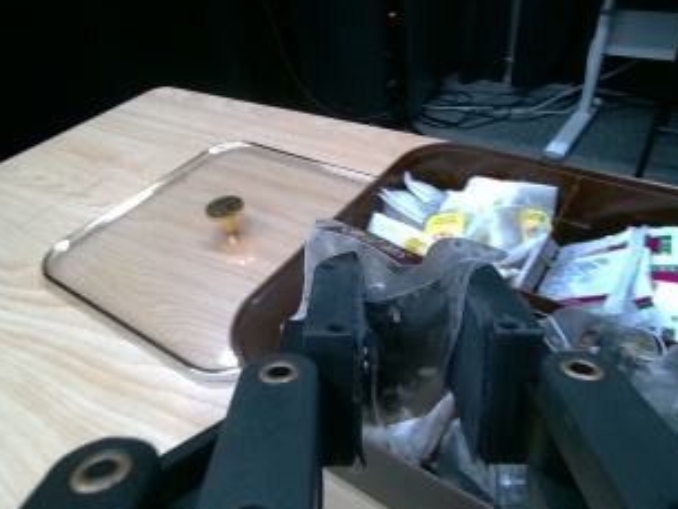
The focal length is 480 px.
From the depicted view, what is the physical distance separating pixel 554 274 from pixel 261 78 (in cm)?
159.1

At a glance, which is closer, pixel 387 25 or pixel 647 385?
pixel 647 385

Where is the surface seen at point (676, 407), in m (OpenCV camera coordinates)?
(0.148, 0.067, 0.204)

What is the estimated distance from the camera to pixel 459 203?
0.347m

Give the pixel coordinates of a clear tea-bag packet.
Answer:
[412, 285]

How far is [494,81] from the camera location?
6.884 ft

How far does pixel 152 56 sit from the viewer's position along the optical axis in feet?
4.976

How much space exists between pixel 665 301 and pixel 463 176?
0.171 metres

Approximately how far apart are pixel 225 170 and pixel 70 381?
10.43 inches

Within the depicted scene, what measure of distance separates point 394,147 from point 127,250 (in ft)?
0.921

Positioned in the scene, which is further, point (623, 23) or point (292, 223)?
point (623, 23)

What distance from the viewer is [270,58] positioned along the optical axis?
1668 millimetres

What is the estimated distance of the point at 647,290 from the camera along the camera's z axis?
0.260 metres

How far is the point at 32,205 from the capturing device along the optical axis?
50.7 centimetres

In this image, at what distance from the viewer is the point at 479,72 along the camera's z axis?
2.094m

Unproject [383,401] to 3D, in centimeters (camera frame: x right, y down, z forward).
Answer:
(0.9, 3.0, 9.7)

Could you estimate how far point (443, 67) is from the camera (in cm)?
199.1

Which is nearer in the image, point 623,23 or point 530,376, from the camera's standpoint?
point 530,376
